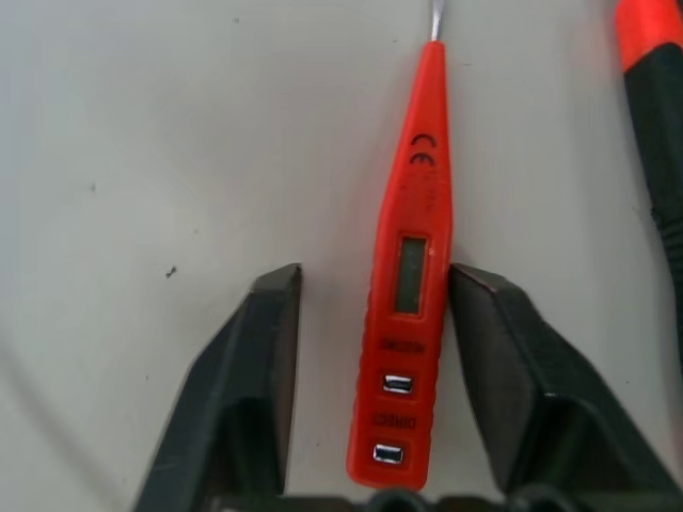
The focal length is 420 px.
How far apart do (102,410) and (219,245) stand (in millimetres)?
48

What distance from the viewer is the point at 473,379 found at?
3.57 inches

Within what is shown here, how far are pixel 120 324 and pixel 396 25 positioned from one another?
100 millimetres

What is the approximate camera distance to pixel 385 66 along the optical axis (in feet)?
0.335

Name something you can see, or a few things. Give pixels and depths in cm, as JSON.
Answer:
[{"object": "thin orange screwdriver", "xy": [411, 268], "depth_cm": 9.0}]

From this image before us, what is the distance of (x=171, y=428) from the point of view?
60mm

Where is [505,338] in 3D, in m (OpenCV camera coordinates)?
(0.029, 0.014, 0.072)

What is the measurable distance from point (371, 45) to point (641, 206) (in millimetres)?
75

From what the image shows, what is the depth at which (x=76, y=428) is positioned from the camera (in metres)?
0.099

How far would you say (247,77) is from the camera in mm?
104

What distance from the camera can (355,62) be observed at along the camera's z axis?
4.03 inches

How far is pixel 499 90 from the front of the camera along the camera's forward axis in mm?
101

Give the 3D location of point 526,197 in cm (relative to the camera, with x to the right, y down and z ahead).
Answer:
(4.4, -1.4, 9.9)

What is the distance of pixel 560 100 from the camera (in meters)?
0.101

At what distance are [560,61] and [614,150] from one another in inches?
1.01
